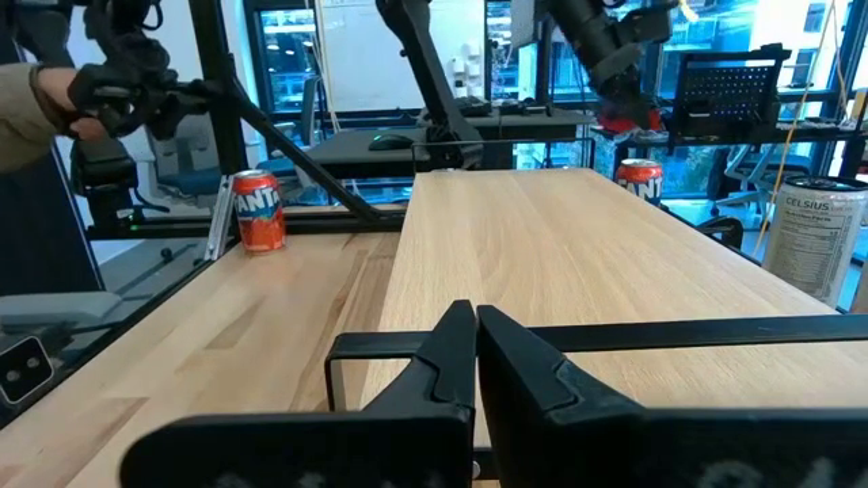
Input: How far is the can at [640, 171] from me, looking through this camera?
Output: 25.6 inches.
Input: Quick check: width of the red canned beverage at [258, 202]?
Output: 2.6 inches.
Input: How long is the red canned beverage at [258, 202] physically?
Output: 5.1 inches.
